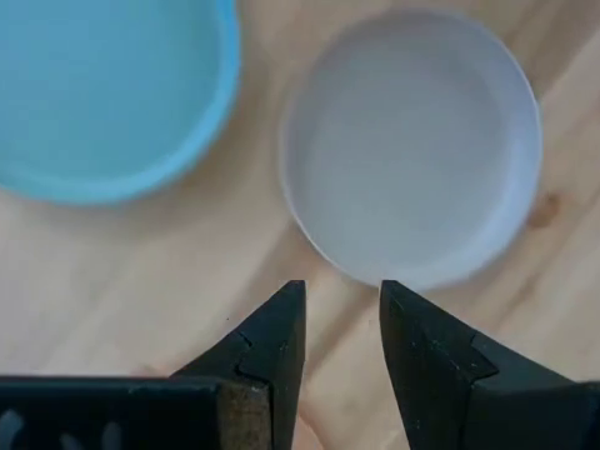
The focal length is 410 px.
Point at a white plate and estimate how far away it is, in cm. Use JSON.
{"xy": [413, 130], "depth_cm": 28.8}
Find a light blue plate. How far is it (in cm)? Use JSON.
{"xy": [74, 91], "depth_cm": 24.2}
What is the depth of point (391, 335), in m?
0.093
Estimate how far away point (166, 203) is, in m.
0.263
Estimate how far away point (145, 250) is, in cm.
26.4
